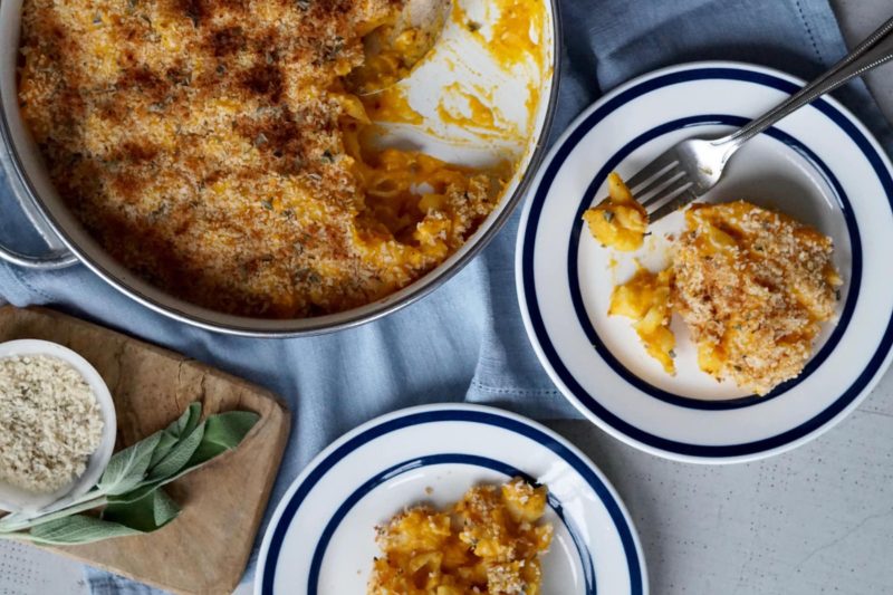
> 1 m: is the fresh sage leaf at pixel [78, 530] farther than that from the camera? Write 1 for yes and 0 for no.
0
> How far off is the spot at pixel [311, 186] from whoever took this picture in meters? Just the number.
0.664
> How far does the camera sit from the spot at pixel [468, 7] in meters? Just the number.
0.717
